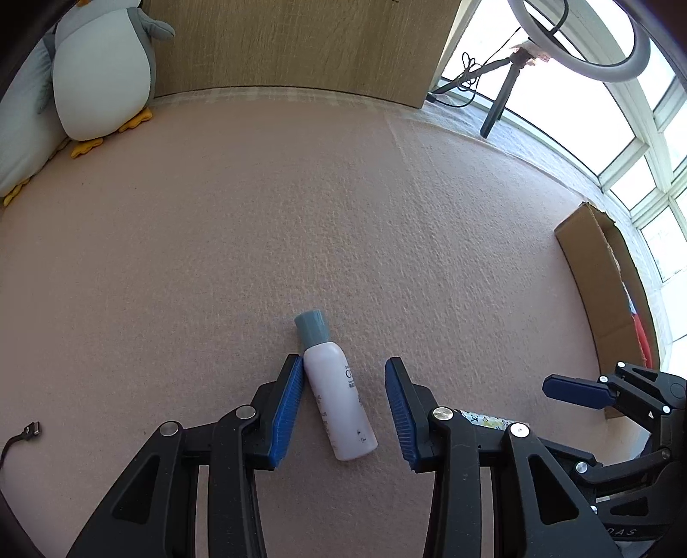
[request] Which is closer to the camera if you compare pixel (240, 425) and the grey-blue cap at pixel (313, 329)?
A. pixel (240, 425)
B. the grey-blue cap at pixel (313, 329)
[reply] A
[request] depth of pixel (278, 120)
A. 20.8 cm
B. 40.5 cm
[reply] A
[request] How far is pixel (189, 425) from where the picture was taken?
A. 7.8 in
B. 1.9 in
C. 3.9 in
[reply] C
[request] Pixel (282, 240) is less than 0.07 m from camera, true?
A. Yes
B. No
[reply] B
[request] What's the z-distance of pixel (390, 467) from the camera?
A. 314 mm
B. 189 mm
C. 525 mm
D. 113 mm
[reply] D
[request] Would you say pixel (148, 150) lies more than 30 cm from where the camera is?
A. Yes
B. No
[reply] B
